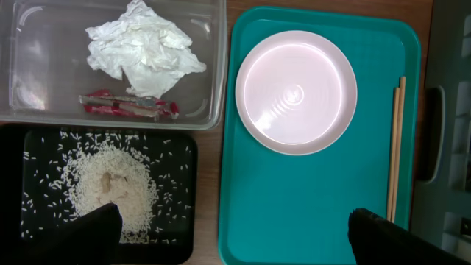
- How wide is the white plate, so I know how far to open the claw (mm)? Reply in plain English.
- The real width of the white plate is roughly 187 mm.
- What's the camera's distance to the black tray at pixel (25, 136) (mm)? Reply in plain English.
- From the look of it, the black tray at pixel (25, 136) is 348 mm from the camera.
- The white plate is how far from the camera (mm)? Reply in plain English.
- In this image, the depth of the white plate is roughly 377 mm.
